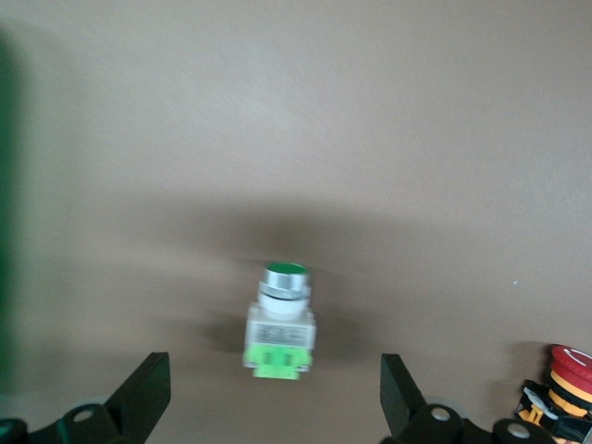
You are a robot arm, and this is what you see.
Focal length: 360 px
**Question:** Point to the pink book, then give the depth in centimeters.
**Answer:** I can't spot any pink book.

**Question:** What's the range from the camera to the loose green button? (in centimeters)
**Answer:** 21.2 cm.

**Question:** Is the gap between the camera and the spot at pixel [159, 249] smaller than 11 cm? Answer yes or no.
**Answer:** No.

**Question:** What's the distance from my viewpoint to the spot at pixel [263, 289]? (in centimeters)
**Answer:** 21.7 cm.

